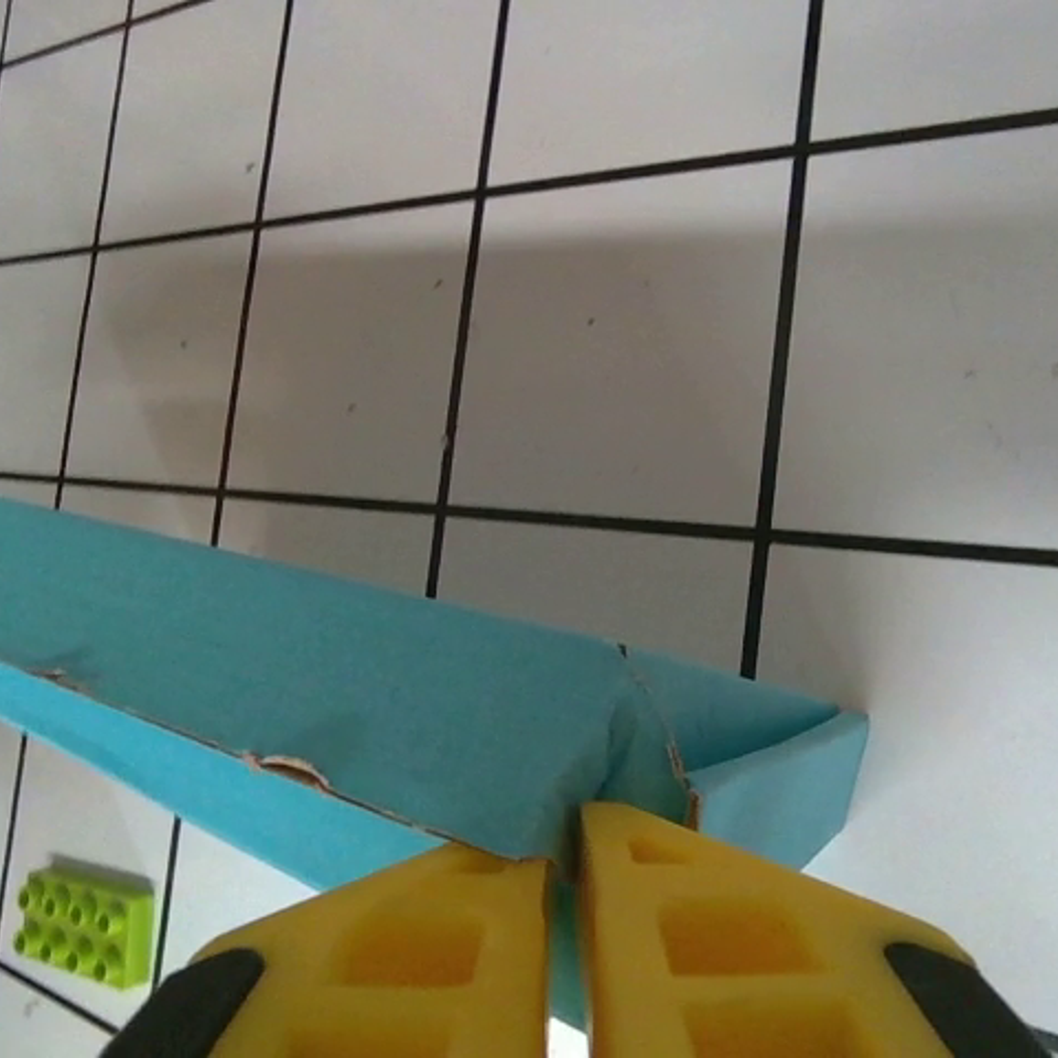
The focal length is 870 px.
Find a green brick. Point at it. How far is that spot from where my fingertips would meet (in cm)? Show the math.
Where the fingertips would meet: pixel (567, 859), depth ≈ 9.3 cm
Green brick: pixel (87, 926), depth ≈ 31.3 cm
Forward = object depth - fingertip depth = 31.3 - 9.3 = 22.0 cm
Right of the fingertips ≈ -17.0 cm
Down from the fingertips ≈ 10.7 cm
Straight-line distance = sqrt(forward^2 + right^2 + down^2) = sqrt(22.0^2 + (-17.0)^2 + 10.7^2) = 29.8 cm
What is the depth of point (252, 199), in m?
0.324
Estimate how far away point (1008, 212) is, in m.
0.198
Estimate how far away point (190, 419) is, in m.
0.329
